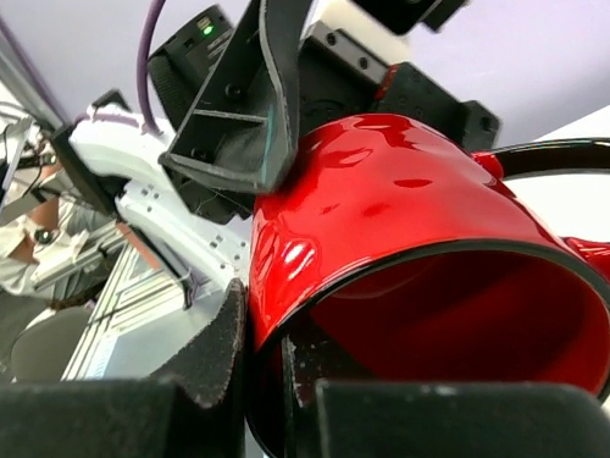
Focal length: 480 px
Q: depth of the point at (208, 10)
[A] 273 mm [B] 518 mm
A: A
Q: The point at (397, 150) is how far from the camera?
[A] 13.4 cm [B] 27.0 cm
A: A
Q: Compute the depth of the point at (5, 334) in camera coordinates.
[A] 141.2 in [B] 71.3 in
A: A
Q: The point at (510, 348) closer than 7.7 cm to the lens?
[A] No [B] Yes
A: A
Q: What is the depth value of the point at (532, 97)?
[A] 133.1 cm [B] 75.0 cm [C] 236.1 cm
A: B
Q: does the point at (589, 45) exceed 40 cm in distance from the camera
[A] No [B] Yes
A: B
